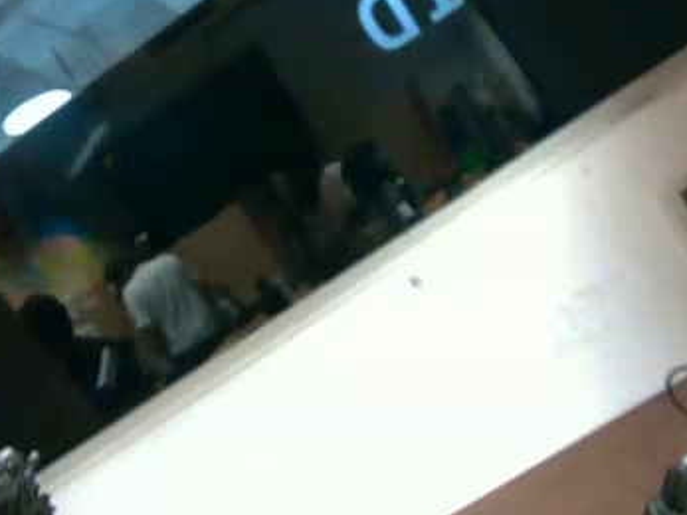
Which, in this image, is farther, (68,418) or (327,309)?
(68,418)

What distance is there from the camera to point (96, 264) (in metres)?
1.010

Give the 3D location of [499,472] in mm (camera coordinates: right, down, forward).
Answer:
(232, 318, 948)

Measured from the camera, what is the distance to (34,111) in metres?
1.041

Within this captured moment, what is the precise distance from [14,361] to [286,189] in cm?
53.0

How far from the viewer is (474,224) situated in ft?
2.912

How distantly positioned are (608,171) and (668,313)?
222 millimetres

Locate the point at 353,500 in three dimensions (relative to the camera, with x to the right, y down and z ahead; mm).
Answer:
(16, 364, 964)

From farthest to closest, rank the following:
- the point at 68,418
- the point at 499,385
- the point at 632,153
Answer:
the point at 68,418, the point at 499,385, the point at 632,153

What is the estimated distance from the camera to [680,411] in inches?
33.58

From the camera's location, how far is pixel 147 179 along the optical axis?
0.985m

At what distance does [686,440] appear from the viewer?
80.0 cm

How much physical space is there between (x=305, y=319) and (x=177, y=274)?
215 millimetres

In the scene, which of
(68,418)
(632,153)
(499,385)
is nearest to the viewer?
(632,153)

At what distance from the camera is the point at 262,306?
0.965 metres

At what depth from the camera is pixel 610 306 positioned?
2.948ft

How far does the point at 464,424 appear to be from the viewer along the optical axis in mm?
937

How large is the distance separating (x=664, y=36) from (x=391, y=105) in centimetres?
38.9

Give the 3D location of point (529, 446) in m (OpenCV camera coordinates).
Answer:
(0.274, 0.277, 0.939)

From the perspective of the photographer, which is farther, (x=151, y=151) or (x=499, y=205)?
(x=151, y=151)

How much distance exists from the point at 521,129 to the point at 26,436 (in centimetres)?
90.8

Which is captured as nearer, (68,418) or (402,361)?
(402,361)

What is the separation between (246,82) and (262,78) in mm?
25
